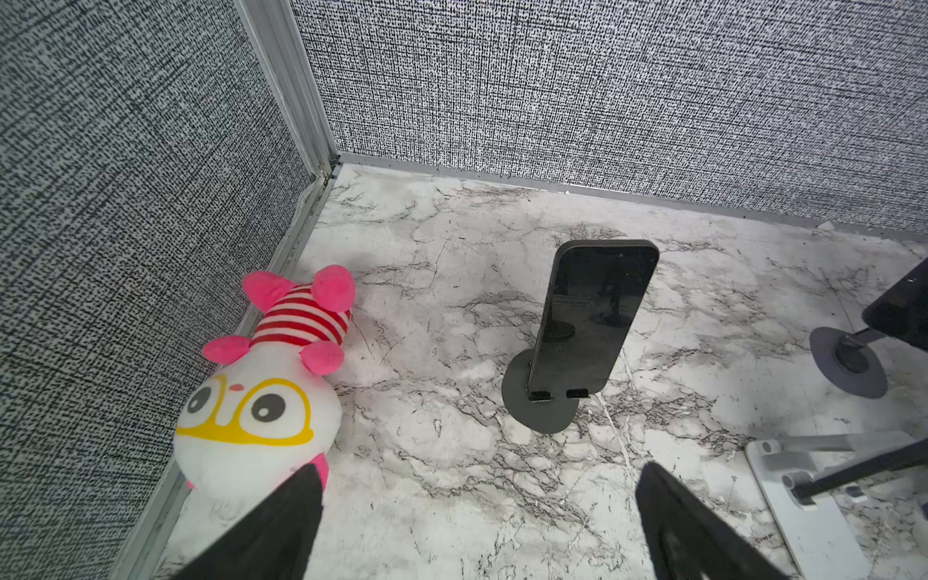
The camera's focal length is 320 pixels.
Q1. In a horizontally mirrored copy of this shot, the plush toy sits on which side of the glossy black phone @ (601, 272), left or right?
A: left B: right
A1. B

Q2. Would nudging the camera rightward bring the plush toy closer to the middle of the view?
A: yes B: no
A2. B

Q3. Which is nearer to bumping into the top border of the picture: the glossy black phone or the plush toy?
A: the plush toy B: the glossy black phone
A3. B

Q4. Does a band rising from the image's bottom edge touch the plush toy before it touches the glossy black phone?
A: no B: yes
A4. B

